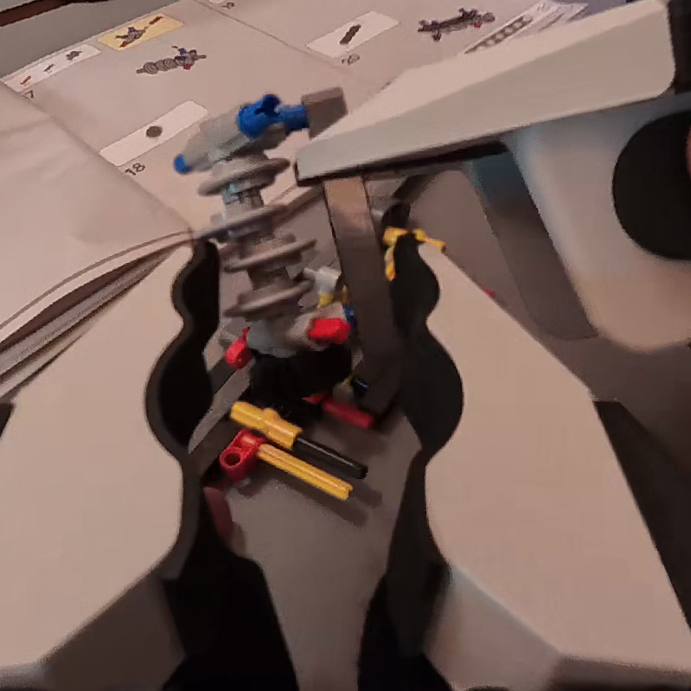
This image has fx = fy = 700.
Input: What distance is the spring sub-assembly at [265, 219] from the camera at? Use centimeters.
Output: about 13.6 cm
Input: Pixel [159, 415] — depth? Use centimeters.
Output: about 9.1 cm
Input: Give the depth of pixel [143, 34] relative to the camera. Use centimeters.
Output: about 38.2 cm
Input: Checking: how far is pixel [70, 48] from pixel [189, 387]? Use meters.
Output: about 0.346 m
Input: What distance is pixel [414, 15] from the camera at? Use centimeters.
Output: about 39.3 cm
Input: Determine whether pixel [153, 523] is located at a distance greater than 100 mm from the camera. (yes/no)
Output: no
